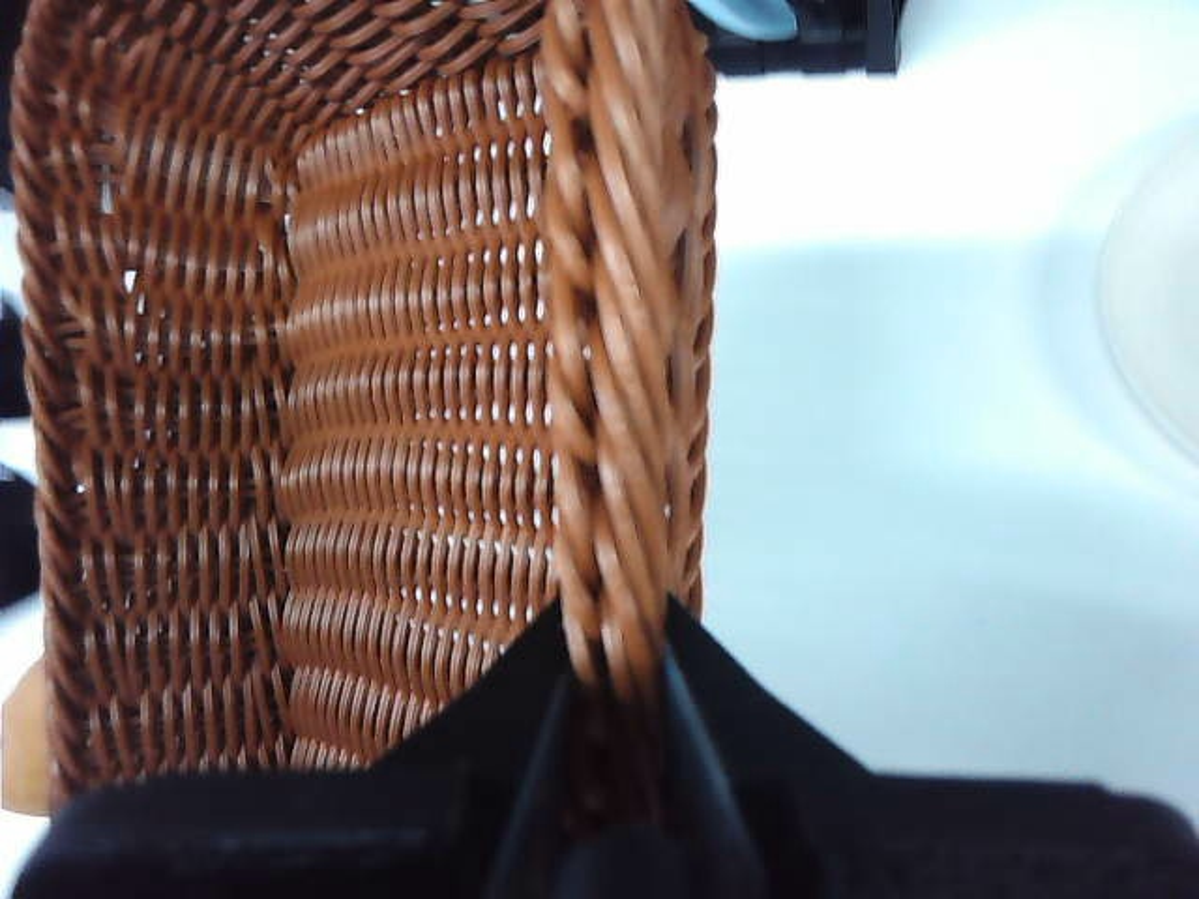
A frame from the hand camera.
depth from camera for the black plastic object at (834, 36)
The estimated depth of the black plastic object at (834, 36) from the camera is 18.0 inches.

